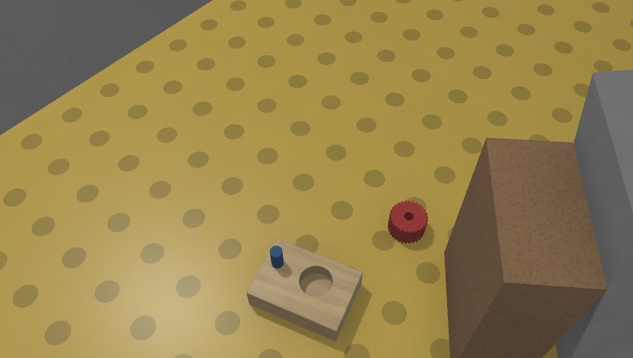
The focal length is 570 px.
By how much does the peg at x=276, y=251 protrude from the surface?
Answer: 2.1 cm
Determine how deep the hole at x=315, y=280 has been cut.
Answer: 1.4 cm
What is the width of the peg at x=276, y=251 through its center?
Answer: 1.1 cm
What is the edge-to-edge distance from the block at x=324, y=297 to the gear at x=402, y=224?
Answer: 5.7 cm
